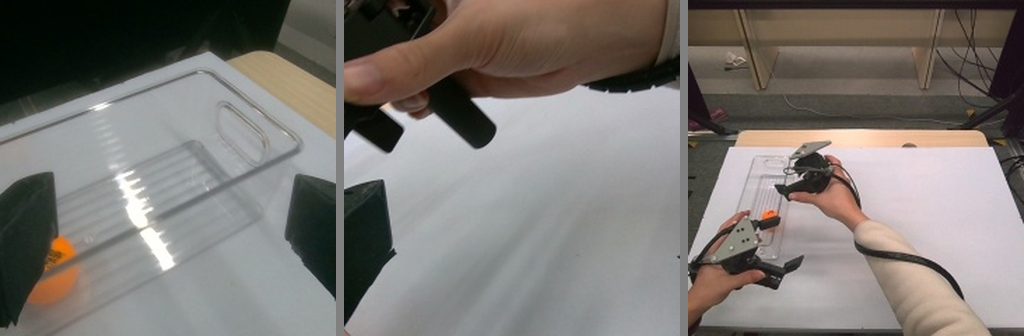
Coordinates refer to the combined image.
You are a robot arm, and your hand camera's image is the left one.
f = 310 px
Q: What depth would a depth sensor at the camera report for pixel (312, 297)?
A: ~19.4 cm
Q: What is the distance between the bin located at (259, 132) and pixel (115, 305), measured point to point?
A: ~14.4 cm
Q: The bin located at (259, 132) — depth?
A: ~20.5 cm
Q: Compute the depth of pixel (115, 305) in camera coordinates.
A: ~18.6 cm
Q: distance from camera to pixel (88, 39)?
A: ~113.2 cm
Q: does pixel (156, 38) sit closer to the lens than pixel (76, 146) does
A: Nope
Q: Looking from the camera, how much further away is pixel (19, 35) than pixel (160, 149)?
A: ~71.9 cm
